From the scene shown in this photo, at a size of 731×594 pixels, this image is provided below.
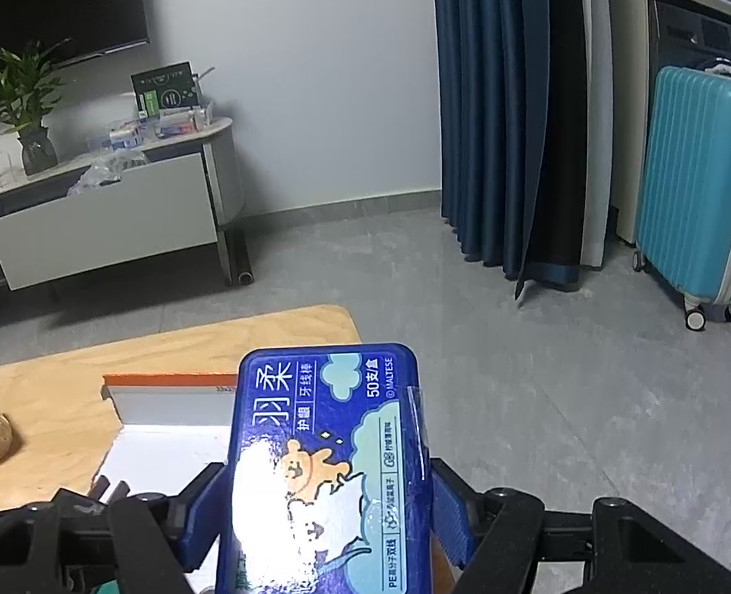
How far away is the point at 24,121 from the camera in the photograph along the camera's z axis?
43.36 inches

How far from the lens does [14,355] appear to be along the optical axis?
1143 millimetres

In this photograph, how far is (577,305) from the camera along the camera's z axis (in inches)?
46.83

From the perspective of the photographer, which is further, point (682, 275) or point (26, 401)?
point (682, 275)

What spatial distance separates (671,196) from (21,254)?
163.6cm

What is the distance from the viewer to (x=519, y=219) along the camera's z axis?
120.5 centimetres

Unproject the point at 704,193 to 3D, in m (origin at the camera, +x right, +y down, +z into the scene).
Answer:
(0.776, -0.257, 0.948)

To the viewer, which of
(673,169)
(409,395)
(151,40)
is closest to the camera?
(409,395)

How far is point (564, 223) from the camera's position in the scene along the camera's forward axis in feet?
3.78

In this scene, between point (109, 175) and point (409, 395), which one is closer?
point (409, 395)

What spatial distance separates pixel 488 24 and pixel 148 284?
1187 mm

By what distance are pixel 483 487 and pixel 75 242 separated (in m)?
1.05

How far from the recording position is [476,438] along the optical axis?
82.5 cm

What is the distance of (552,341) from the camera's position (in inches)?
41.92

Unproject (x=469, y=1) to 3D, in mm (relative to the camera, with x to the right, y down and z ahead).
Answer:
(274, -757, 1110)

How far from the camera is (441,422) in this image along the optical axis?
86.8 cm

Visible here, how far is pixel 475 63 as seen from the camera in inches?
46.34

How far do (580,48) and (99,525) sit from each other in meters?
1.21

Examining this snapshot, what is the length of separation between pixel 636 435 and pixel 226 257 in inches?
42.65

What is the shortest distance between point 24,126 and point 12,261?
0.40m

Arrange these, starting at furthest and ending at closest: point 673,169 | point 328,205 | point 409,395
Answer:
1. point 328,205
2. point 673,169
3. point 409,395

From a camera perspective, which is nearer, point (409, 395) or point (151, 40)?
point (409, 395)

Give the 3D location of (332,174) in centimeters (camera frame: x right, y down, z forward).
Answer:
(-10.7, -41.4, 166.2)
